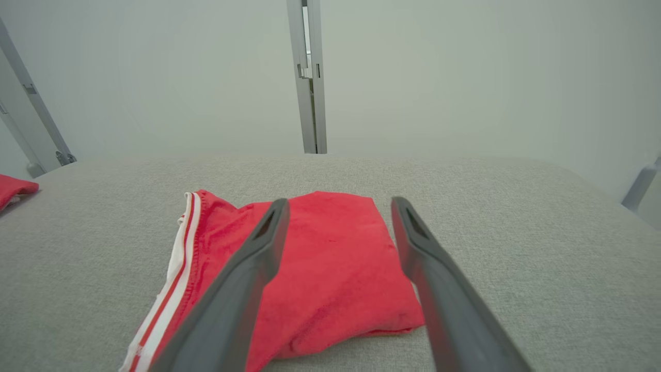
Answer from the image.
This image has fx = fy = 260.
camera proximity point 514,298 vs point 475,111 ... Point 514,298.
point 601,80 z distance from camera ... 23in.
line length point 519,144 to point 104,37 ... 49in.
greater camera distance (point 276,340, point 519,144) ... Point 519,144.
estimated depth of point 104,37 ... 29in.
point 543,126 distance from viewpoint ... 26in.
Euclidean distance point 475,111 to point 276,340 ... 29in.
